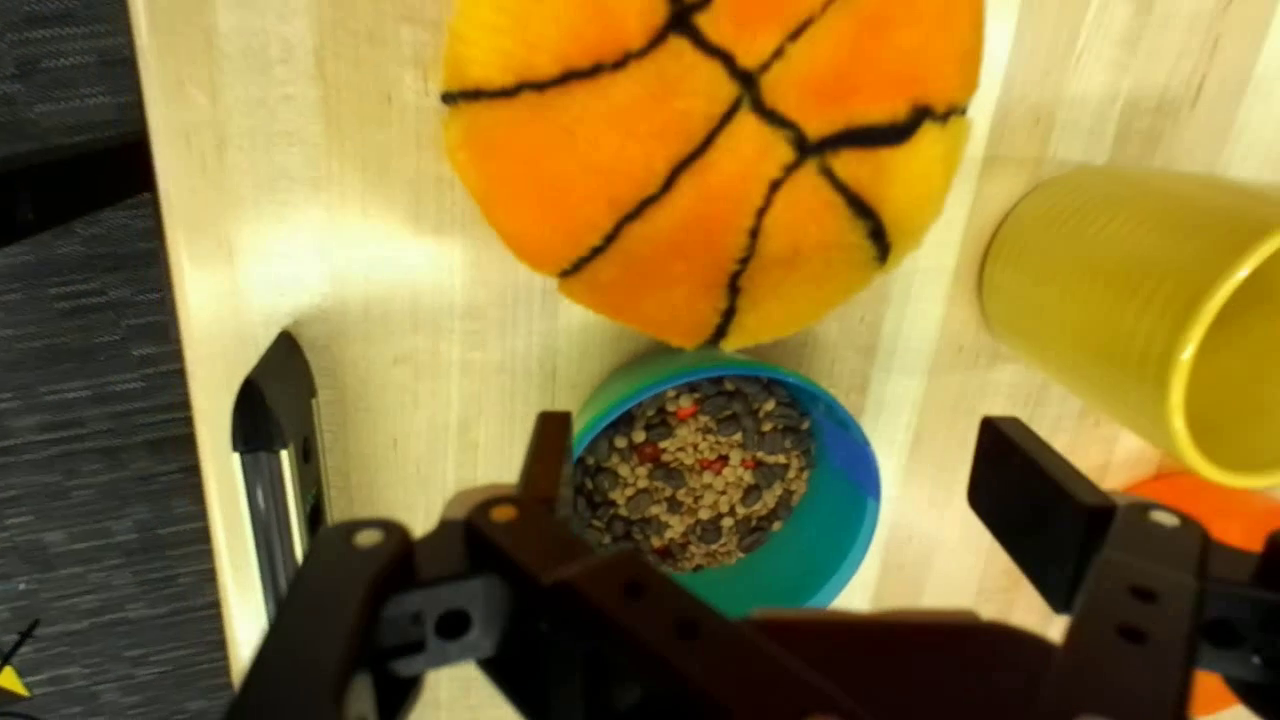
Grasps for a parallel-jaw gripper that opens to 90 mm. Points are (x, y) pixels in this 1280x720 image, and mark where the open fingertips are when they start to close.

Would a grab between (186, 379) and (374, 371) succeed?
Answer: Yes

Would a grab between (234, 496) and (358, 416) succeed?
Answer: Yes

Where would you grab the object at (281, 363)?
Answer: [[208, 480], [378, 418]]

